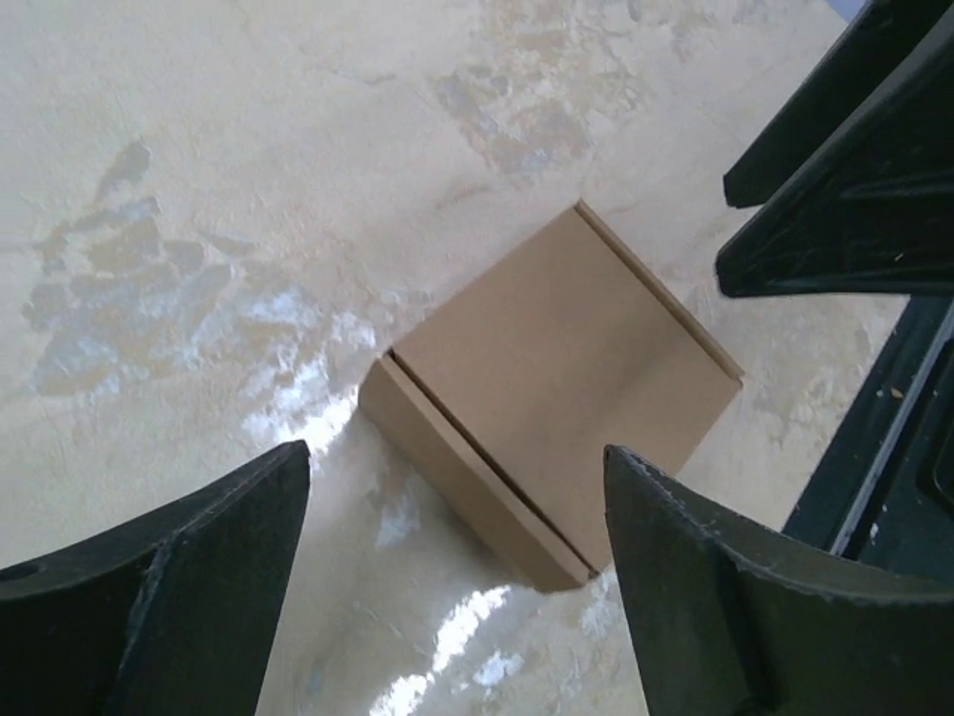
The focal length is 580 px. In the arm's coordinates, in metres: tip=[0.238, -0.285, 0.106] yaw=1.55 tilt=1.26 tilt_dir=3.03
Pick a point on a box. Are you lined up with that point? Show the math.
Box: at (564, 354)
Going straight down, the gripper lands at: (397, 515)
Error right in the picture ≈ 0.048 m
Error up in the picture ≈ 0.051 m
Picture right, in the arm's axes = (cos(yaw), sin(yaw)) = (cos(1.55), sin(1.55)) = (0.021, 1.000)
Picture up, in the arm's axes = (-sin(yaw), cos(yaw)) = (-1.000, 0.021)
Move = error right × picture right + error up × picture up = 0.048 × (0.021, 1.000) + 0.051 × (-1.000, 0.021) = (-0.050, 0.049) m
Target = tip + move = (0.238, -0.285) + (-0.050, 0.049) = (0.188, -0.236) m
Length of the move = √((-0.050)² + 0.049²) = 0.070 m
Lined up (within 0.02 m)? 0.070 ≥ 0.02, so no
